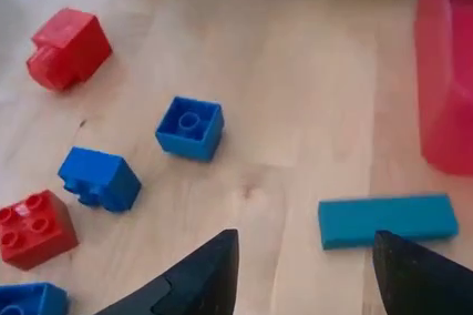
<question>How far must the fingertips go to be at the teal-blue bar in cm? Roughly is fine.</question>
<answer>10 centimeters</answer>
<question>Horizontal and vertical move so the jaws point at the red brick in cm? Roughly is fine.</question>
<answer>left by 15 centimeters / up by 6 centimeters</answer>
<question>Measured only along the gripper's pointing direction, how far away from the fingertips is the red brick in cm? Roughly is fine.</question>
<answer>17 centimeters</answer>
